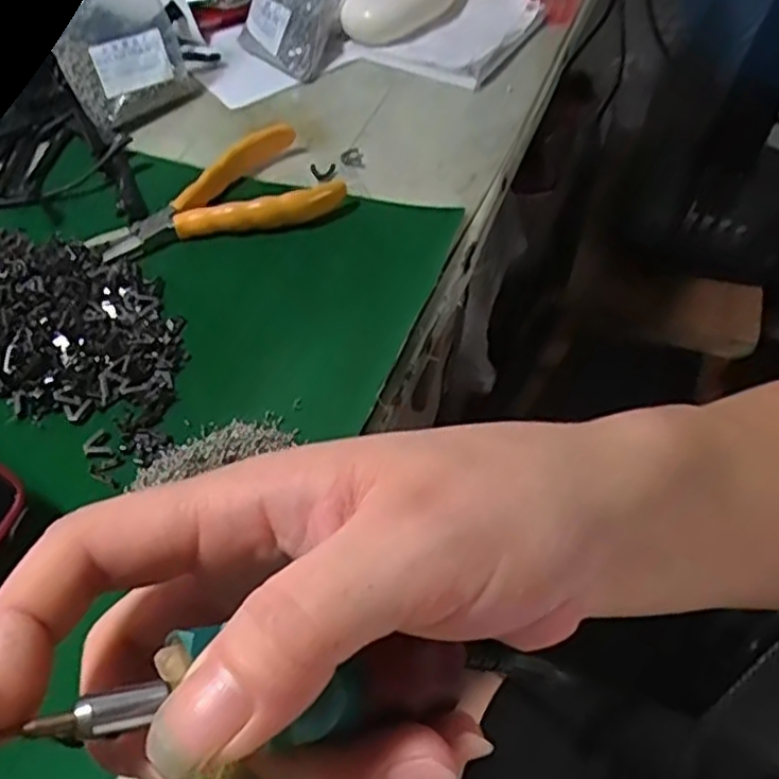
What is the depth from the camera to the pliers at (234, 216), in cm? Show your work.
Opposite edges: (104, 262), (344, 182)
Physical span across the view ≈ 14.9 cm
Span in the image = √((344 − 104)² + (262 − 182)²) = 253 px
Focal length ≈ 740 px
Depth = focal length × physical span / span in the image = 740 × 14.9 / 253 = 43.6 cm
